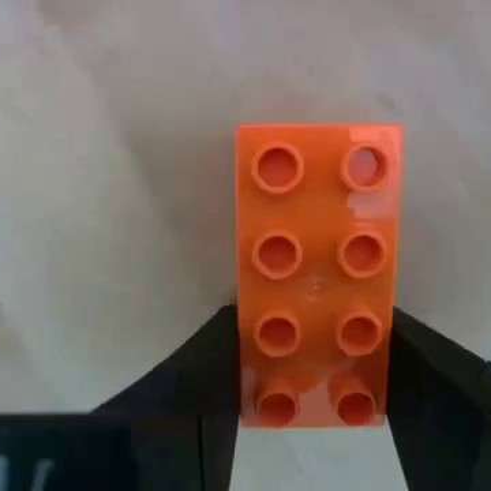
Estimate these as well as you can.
Okay, and how long is the orange block, in cm? 5.9
Width across the orange block, please. Answer in cm. 3.0
